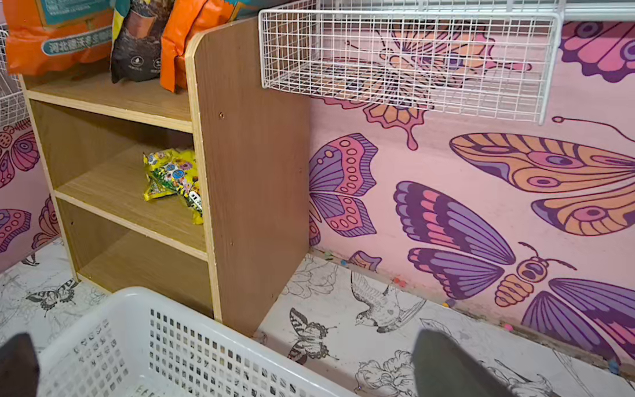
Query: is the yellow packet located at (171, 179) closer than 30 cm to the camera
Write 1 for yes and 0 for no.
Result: 0
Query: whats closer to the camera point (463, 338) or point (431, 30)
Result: Point (431, 30).
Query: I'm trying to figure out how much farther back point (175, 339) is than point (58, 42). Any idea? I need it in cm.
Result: 8.1 cm.
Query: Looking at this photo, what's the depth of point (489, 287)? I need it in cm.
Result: 65.2 cm.
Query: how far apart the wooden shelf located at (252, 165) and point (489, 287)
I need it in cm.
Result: 39.1 cm.
